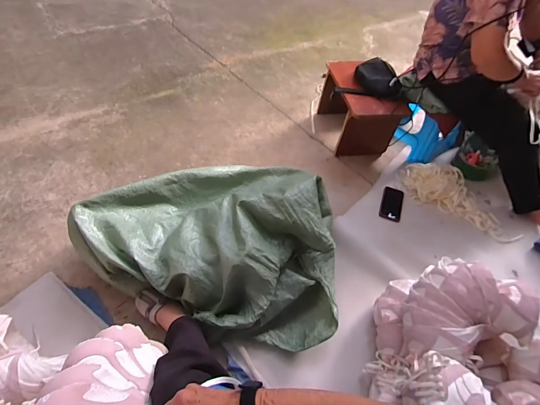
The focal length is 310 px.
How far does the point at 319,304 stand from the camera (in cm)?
98.1

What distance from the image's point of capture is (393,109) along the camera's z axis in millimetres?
1319

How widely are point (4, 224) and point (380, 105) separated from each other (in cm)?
153.3

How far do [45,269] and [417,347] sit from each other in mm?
1156

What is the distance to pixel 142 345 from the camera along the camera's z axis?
23.05 inches

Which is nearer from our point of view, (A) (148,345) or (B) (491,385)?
(A) (148,345)

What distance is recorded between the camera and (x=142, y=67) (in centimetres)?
202.0

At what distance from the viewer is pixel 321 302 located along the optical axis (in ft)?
3.209

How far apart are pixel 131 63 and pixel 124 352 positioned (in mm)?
2057

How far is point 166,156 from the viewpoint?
4.597 ft

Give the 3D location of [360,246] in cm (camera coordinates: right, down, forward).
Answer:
(32.6, 16.2, 116.7)

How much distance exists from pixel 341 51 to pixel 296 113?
97.9 centimetres

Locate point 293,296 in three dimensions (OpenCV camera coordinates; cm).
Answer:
(6.5, 27.5, 91.7)

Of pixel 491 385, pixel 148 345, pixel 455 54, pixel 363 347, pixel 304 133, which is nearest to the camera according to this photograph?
pixel 148 345

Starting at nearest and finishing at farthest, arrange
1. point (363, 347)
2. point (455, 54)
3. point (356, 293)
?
point (363, 347) < point (356, 293) < point (455, 54)

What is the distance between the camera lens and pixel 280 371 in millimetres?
870

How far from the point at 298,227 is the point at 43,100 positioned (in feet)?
5.384

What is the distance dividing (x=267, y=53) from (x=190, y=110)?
2.919 feet

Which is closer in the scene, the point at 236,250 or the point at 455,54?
the point at 236,250

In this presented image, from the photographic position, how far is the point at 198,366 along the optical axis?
1.728 feet

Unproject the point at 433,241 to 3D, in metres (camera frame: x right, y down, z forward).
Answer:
(0.618, 0.148, 1.241)

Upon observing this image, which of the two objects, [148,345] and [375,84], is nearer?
[148,345]

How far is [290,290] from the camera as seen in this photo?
3.024 feet
